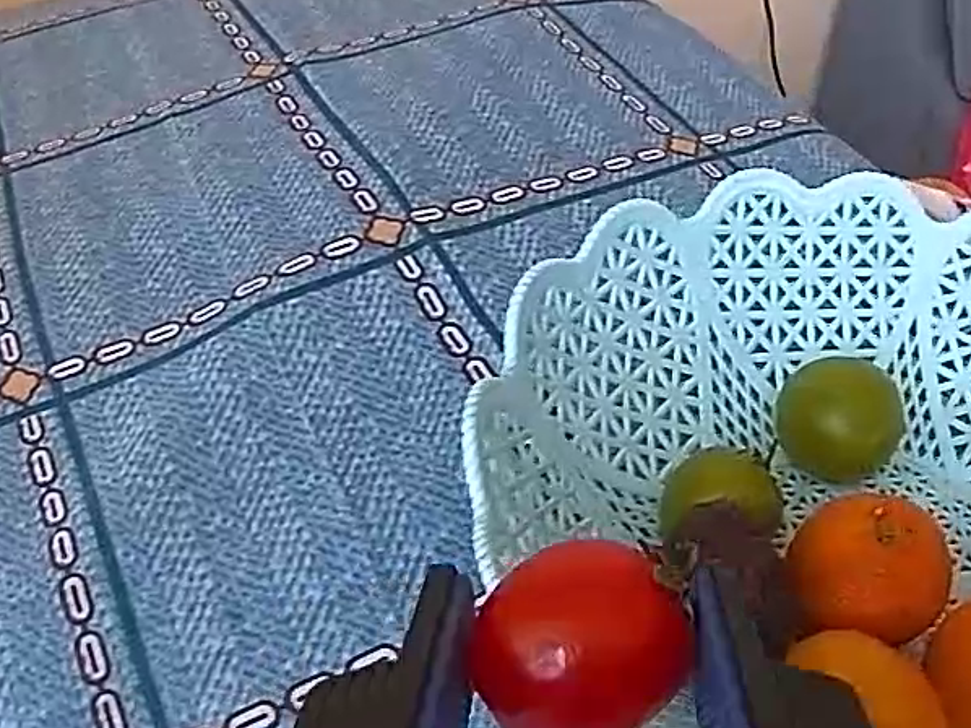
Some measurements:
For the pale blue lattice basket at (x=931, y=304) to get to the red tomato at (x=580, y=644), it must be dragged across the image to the left.
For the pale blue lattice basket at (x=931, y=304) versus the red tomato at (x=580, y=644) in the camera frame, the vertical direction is up.
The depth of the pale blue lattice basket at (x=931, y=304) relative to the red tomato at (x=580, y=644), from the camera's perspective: farther.
